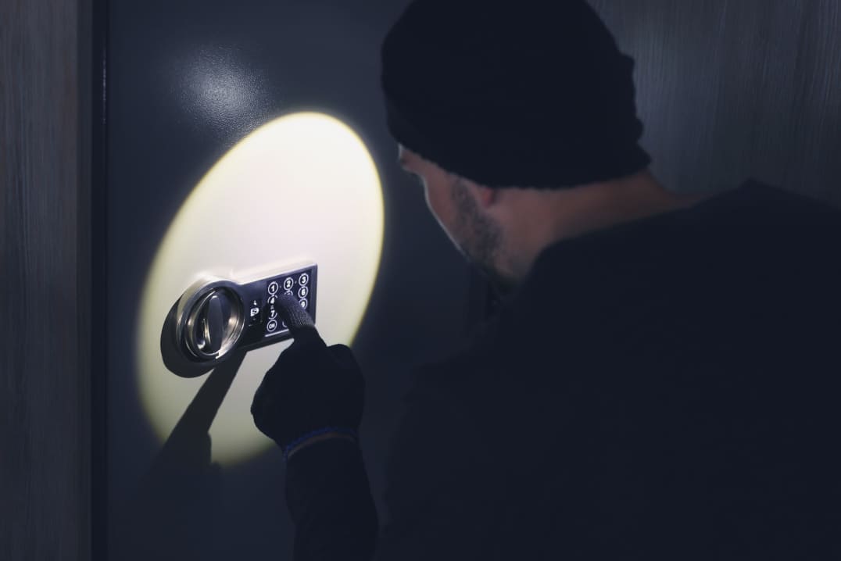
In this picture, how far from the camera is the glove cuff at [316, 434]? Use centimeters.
~131.7 cm
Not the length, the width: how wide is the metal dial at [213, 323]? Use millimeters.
~78 mm
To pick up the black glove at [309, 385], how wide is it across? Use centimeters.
~11.1 cm
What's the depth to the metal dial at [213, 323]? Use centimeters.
~130.4 cm
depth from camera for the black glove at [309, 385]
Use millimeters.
~1333 mm
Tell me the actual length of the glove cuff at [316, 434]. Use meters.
~0.077 m
